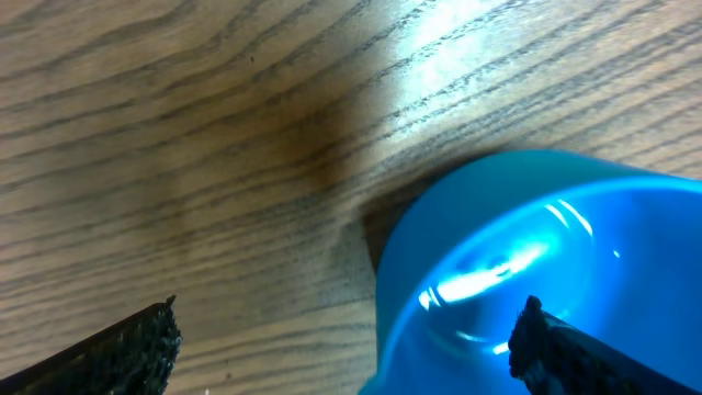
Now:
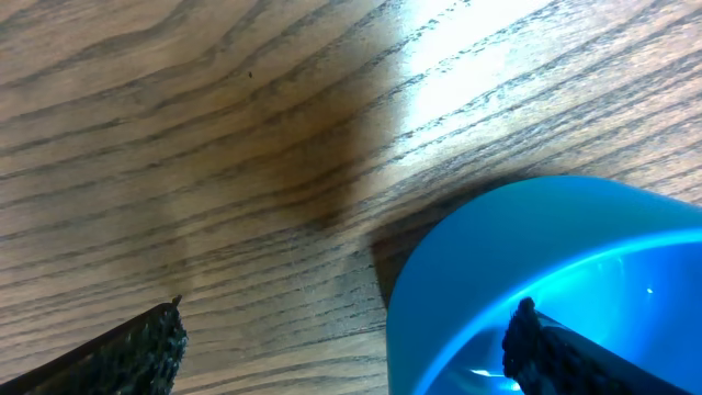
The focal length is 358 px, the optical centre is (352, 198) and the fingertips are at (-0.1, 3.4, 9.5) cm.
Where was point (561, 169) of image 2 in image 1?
[535, 147]
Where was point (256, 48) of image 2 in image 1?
[257, 35]
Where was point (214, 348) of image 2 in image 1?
[218, 315]
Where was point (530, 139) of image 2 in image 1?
[506, 119]
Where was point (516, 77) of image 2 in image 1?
[492, 61]
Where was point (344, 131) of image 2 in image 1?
[337, 111]
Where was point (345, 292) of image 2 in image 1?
[339, 262]
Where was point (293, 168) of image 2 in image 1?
[291, 145]
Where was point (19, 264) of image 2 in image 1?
[38, 236]
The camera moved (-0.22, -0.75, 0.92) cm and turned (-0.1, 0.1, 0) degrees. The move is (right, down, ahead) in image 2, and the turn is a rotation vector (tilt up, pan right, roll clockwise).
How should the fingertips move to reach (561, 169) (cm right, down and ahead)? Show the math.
Match in image 1: (535, 147)
Lens distortion: small
Without the rotation = (535, 147) rotated by (0.1, -0.1, 0) degrees = (534, 146)
Disparity in x = 534 - 561 = -27 px
Pixels from centre = 534 - 352 = 182 px
Depth = (focal length · move right - pixels from centre · move ahead) / disparity = (358 · (-0.22) - 182 · 0.92) / (-27) = (-78.76 - 167.44) / (-27) = -246.2 / (-27) = 9.1 cm
Right of the camera = (x - centre x) · depth / focal length = (561 - 352) · 9.1 / 358 = 5.3 cm
Down from the camera = (y - centre y) · depth / focal length = (169 - 198) · 9.1 / 358 = -0.7 cm
Offset = (right, down, depth) - fingertips = (5.3, -0.7, 9.1) - (-0.1, 3.4, 9.5) = (5.4, -4.1, -0.4) cm
Is that point where the fingertips would close? no
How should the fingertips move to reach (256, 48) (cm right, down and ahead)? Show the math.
Match in image 1: (257, 35)
Lens distortion: small
Without the rotation = (257, 35) rotated by (0.1, -0.1, 0) degrees = (256, 34)
Disparity in y = 34 - 48 = -14 px
Pixels from centre = 34 - 198 = -164 px
Depth = (focal length · move down - pixels from centre · move ahead) / disparity = (358 · (-0.75) - (-164) · 0.92) / (-14) = (-268.5 - (-150.88)) / (-14) = -117.62 / (-14) = 8.4 cm
Right of the camera = (x - centre x) · depth / focal length = (256 - 352) · 8.4 / 358 = -2.3 cm
Down from the camera = (y - centre y) · depth / focal length = (48 - 198) · 8.4 / 358 = -3.5 cm
Offset = (right, down, depth) - fingertips = (-2.3, -3.5, 8.4) - (-0.1, 3.4, 9.5) = (-2.2, -6.9, -1.1) cm
Is that point where the fingertips would close? no
